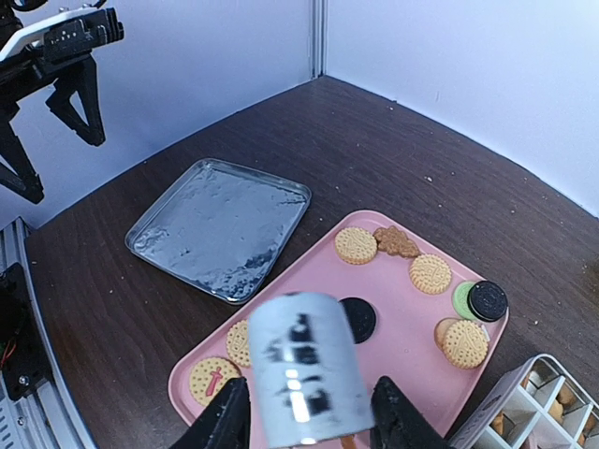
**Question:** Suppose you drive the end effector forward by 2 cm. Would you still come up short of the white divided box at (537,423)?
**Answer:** Yes

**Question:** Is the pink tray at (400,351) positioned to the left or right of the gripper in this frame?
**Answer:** Should be right.

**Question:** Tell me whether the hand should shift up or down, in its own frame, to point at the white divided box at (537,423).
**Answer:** Shift down.

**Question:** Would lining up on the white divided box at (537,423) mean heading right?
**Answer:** Yes

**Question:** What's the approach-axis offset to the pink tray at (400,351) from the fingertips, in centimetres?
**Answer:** Approximately 14.0 cm.

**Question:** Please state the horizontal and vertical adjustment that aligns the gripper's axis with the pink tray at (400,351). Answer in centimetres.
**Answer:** You'd move 8.8 cm right and 13.4 cm down.

